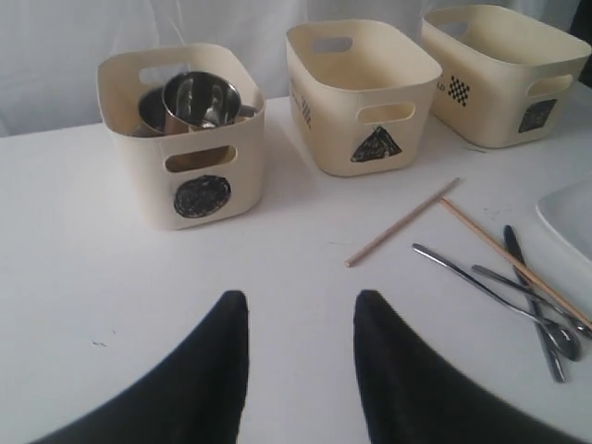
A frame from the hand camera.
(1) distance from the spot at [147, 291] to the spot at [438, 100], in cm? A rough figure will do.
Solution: Somewhere around 56 centimeters.
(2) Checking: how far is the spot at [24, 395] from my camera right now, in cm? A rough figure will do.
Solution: It's roughly 40 centimeters from the lens.
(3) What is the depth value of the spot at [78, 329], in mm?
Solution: I'd say 449 millimeters.
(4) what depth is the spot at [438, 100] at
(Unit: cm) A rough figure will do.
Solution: About 77 centimeters from the camera.
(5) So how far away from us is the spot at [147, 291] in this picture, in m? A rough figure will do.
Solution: Looks like 0.49 meters.
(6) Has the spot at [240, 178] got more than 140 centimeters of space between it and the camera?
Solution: no
